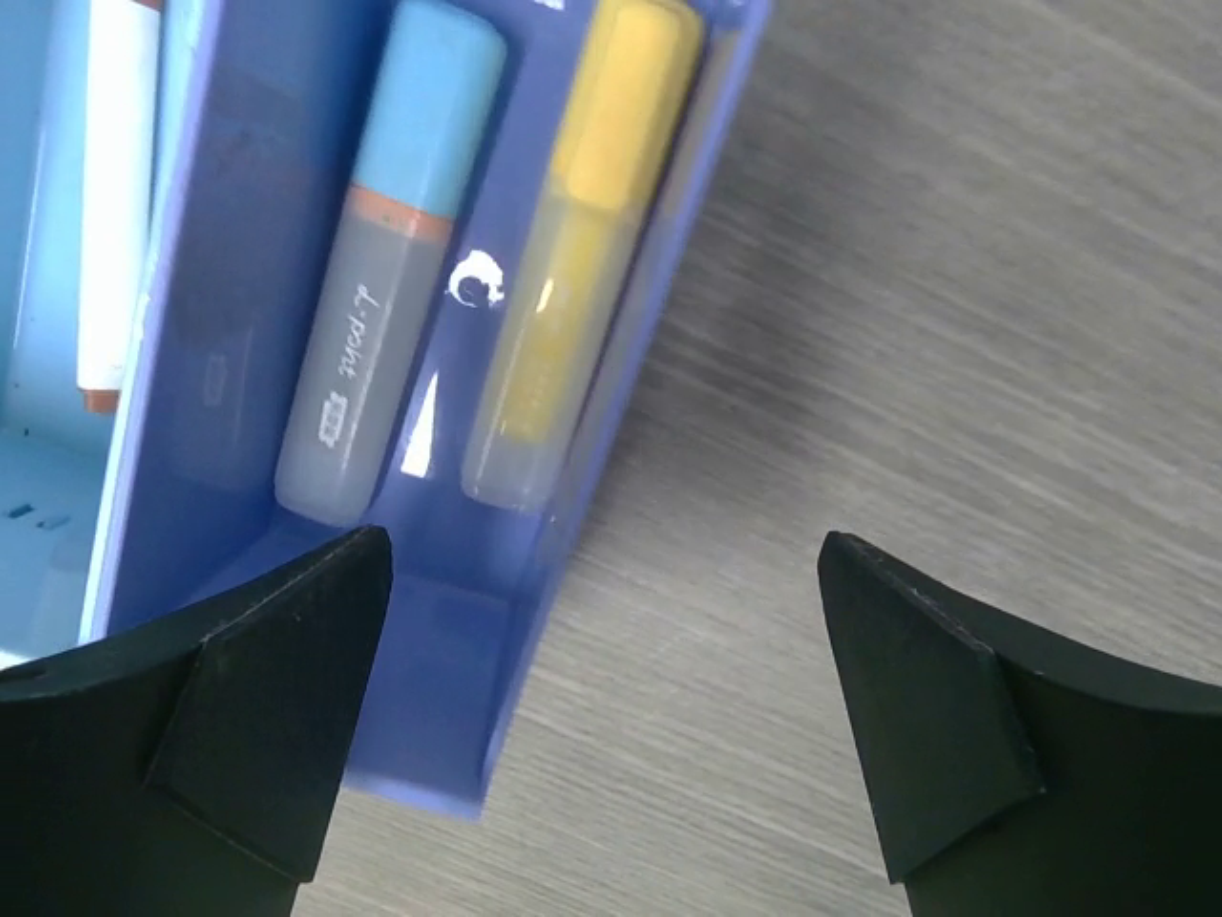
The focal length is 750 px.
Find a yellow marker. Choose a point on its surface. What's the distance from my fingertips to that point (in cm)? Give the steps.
Where the fingertips would meet: at (599, 548), depth ≈ 14.9 cm
Yellow marker: at (642, 46), depth ≈ 14.6 cm
Forward = object depth − fingertip depth = 14.6 − 14.9 = -0.3 cm
Right of the fingertips ≈ 0.8 cm
Down from the fingertips ≈ -9.9 cm
Distance = √(forward² + right² + down²) = √((-0.3)² + 0.8² + (-9.9)²) = 9.9 cm
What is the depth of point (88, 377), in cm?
18.0
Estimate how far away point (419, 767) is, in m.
0.136
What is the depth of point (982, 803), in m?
0.085
